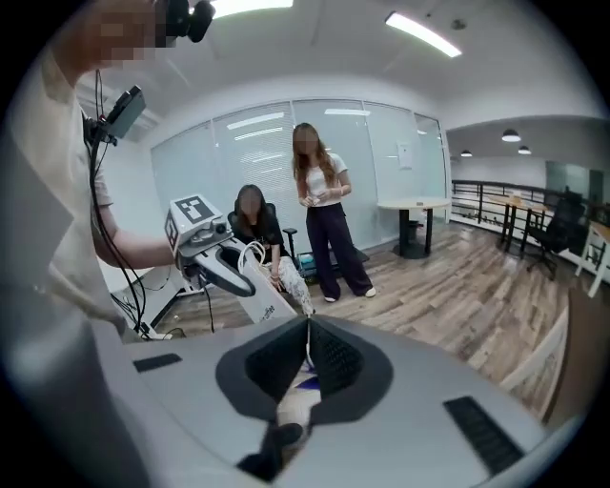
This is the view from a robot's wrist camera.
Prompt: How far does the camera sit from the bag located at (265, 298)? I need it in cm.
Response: ~19.3 cm

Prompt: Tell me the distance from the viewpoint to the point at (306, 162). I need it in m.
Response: ~1.146 m

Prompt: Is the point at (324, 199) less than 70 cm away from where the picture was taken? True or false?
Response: false

